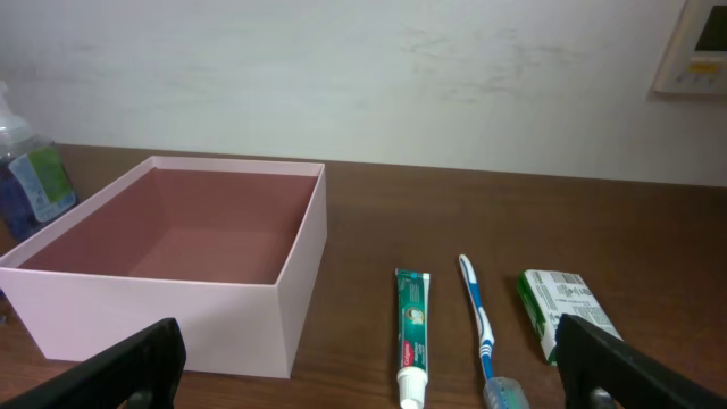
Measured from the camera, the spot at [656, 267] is 16 inches away.
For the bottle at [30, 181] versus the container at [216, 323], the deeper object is the bottle.
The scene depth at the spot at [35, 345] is 12 inches.
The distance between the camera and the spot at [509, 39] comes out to 20 inches.
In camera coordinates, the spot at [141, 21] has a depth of 22 inches.
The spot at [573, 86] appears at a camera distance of 21 inches.
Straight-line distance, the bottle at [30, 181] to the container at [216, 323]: 13 inches.
